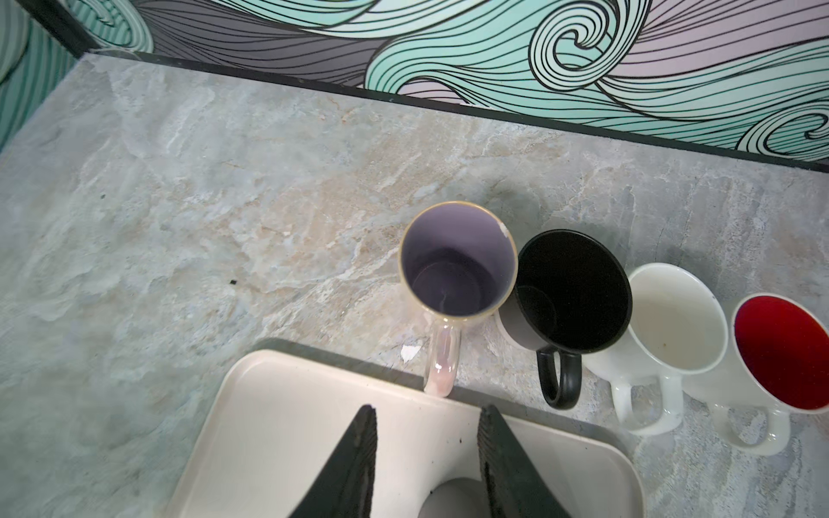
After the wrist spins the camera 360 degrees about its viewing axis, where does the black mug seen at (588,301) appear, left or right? Right.
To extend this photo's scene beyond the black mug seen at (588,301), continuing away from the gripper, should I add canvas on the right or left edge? Right.
